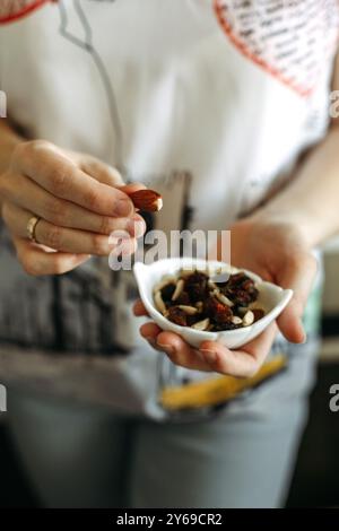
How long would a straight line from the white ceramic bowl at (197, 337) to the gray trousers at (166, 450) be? The white ceramic bowl at (197, 337) and the gray trousers at (166, 450) sit about 14.7 in from each other.
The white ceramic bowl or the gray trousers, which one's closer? Comparing the gray trousers and the white ceramic bowl, the smaller distance from the camera belongs to the white ceramic bowl.
